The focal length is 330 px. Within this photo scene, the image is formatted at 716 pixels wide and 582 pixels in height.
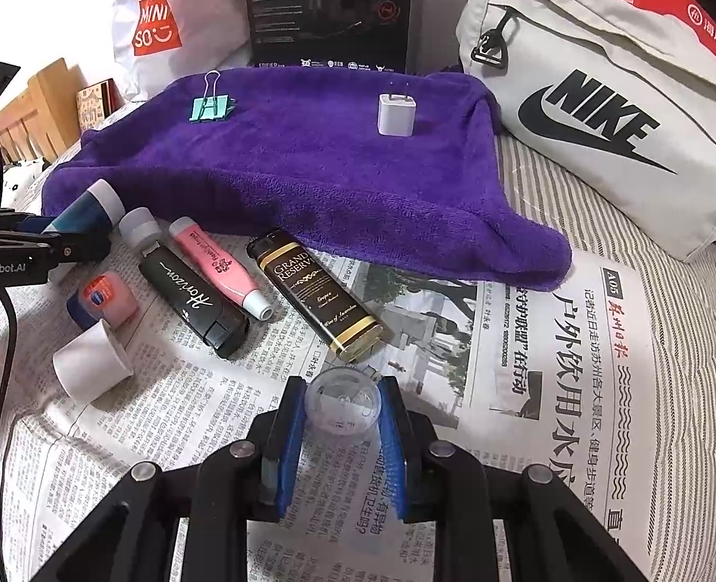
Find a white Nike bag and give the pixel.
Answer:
[601,118]

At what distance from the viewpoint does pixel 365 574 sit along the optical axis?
3.17 inches

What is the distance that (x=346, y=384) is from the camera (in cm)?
12.5

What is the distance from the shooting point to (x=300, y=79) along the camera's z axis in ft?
0.916

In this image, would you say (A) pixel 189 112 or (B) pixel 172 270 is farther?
(A) pixel 189 112

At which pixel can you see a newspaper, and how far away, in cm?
[548, 395], 12.2 cm

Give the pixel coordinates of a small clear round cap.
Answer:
(343, 402)

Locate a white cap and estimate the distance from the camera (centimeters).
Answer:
(90, 362), 10.1 centimeters

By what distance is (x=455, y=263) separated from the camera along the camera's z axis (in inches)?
5.82

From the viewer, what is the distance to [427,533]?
90 millimetres

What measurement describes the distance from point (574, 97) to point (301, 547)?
33.1 centimetres

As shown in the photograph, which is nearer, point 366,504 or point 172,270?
point 366,504

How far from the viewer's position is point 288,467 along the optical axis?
0.232 ft

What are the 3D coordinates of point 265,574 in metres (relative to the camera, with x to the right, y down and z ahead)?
(-0.031, 0.098, 0.078)

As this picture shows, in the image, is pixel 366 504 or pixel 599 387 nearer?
pixel 366 504

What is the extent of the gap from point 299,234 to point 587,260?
0.563 feet

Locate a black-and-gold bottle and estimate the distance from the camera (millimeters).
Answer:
(319,301), 140 millimeters

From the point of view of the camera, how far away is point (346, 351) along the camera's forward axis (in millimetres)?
130

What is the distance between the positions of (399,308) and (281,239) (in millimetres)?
68

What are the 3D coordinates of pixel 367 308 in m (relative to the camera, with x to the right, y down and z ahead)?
(0.005, 0.008, 0.150)

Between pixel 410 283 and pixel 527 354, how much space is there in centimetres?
6.6

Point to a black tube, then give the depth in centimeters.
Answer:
(197, 299), 13.6 centimeters

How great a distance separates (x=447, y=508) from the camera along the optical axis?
0.055 m
